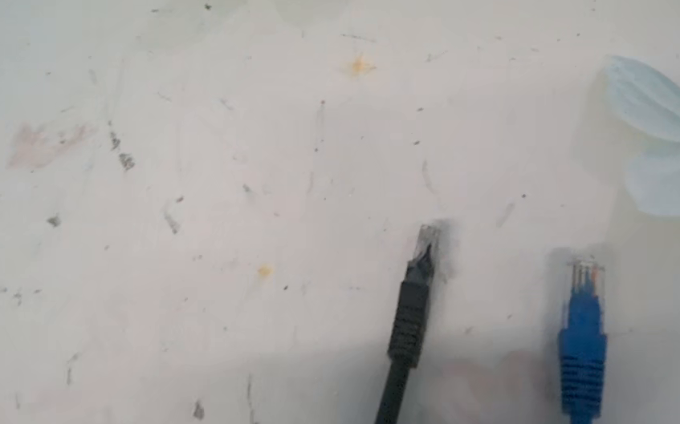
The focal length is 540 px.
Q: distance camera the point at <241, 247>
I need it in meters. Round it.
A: approximately 0.20 m
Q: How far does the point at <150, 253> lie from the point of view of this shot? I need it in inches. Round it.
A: approximately 8 in
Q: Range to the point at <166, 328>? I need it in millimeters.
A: approximately 183 mm
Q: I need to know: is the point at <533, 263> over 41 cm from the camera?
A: no
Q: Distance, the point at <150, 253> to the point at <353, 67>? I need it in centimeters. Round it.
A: approximately 11 cm
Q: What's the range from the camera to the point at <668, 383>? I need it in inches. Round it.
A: approximately 6 in
